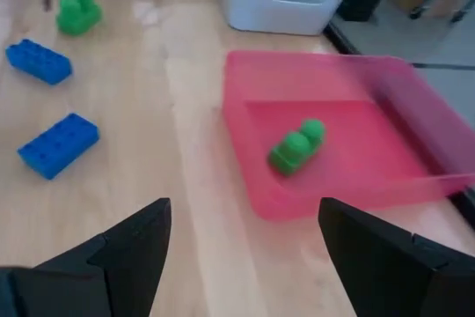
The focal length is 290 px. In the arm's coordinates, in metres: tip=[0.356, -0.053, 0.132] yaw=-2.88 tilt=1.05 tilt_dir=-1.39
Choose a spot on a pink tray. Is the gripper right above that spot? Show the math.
Pink tray: at (403, 154)
Where the gripper would land: (203, 299)
Error right in the image: about 0.240 m
Error up in the image: about 0.173 m
Image right, in the arm's axes = (cos(yaw), sin(yaw)) = (cos(-2.88), sin(-2.88)) = (-0.966, -0.259)
Image up, in the arm's axes = (-sin(yaw), cos(yaw)) = (0.259, -0.966)
Move = error right * image right + error up * image up = 0.240 * (-0.966, -0.259) + 0.173 * (0.259, -0.966) = (-0.187, -0.229) m
Target = tip + move = (0.356, -0.053) + (-0.187, -0.229) = (0.169, -0.282) m
Length of the move = sqrt((-0.187)^2 + (-0.229)^2) = 0.296 m
Lined up (within 0.02 m)? 0.296 >= 0.02, so no
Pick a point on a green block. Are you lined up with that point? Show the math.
Green block: at (78, 17)
Where the gripper would land: (203, 299)
Error right in the image: about -0.179 m
Error up in the image: about 0.319 m
Image right, in the arm's axes = (cos(yaw), sin(yaw)) = (cos(-2.88), sin(-2.88)) = (-0.966, -0.259)
Image up, in the arm's axes = (-sin(yaw), cos(yaw)) = (0.259, -0.966)
Move = error right * image right + error up * image up = -0.179 * (-0.966, -0.259) + 0.319 * (0.259, -0.966) = (0.256, -0.262) m
Target = tip + move = (0.356, -0.053) + (0.256, -0.262) = (0.612, -0.315) m
Length of the move = sqrt(0.256^2 + (-0.262)^2) = 0.366 m
Lined up (within 0.02 m)? 0.366 >= 0.02, so no
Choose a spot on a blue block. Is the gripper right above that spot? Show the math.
Blue block: at (49, 153)
Where the gripper would land: (203, 299)
Error right in the image: about -0.138 m
Error up in the image: about 0.102 m
Image right, in the arm's axes = (cos(yaw), sin(yaw)) = (cos(-2.88), sin(-2.88)) = (-0.966, -0.259)
Image up, in the arm's axes = (-sin(yaw), cos(yaw)) = (0.259, -0.966)
Move = error right * image right + error up * image up = -0.138 * (-0.966, -0.259) + 0.102 * (0.259, -0.966) = (0.160, -0.063) m
Target = tip + move = (0.356, -0.053) + (0.160, -0.063) = (0.516, -0.116) m
Length of the move = sqrt(0.160^2 + (-0.063)^2) = 0.172 m
Lined up (within 0.02 m)? 0.172 >= 0.02, so no
